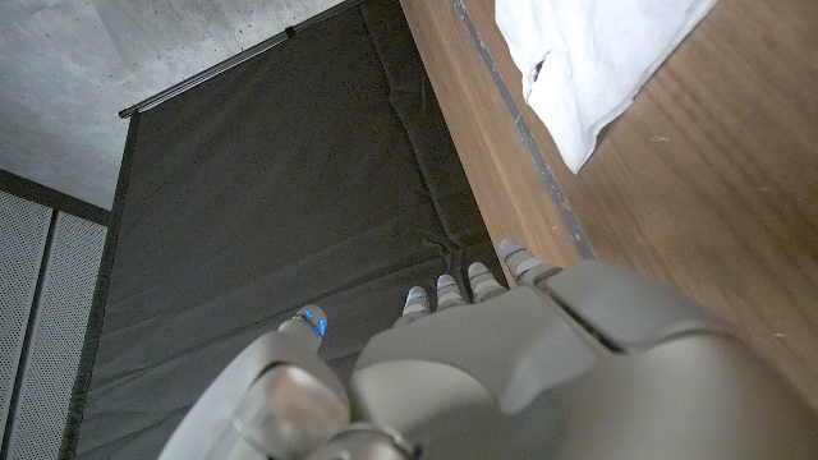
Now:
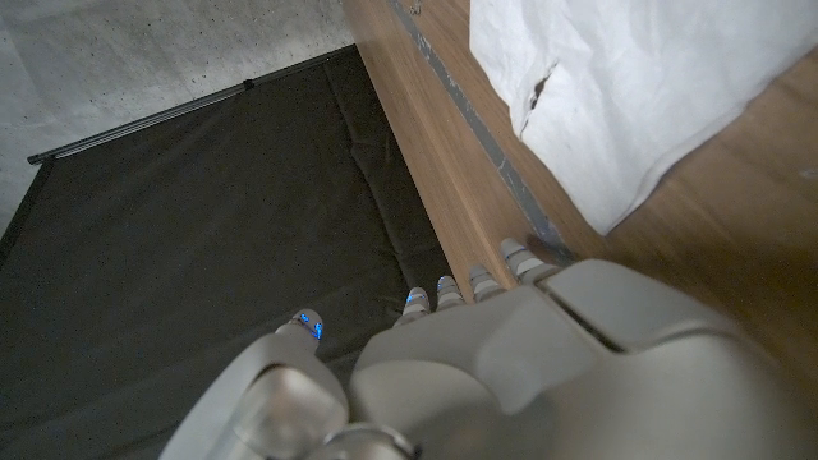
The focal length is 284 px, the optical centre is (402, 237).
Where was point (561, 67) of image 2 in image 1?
[551, 55]
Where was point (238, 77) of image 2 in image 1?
[280, 24]
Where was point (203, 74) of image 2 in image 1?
[249, 24]
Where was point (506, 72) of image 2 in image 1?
[520, 49]
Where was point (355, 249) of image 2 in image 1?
[395, 190]
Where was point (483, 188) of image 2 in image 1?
[504, 137]
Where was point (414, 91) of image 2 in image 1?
[450, 43]
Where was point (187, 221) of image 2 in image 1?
[254, 166]
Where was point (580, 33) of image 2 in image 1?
[560, 37]
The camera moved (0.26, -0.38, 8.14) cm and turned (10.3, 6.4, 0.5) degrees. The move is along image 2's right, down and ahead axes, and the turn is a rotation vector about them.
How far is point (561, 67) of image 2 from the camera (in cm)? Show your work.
In image 1: (551, 55)
Lens distortion: small, but non-square pixels can throw off triangulation
Depth ≈ 12.4 cm
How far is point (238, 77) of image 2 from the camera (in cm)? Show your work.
In image 1: (280, 24)
Lens distortion: small, but non-square pixels can throw off triangulation
Depth ≈ 84.9 cm
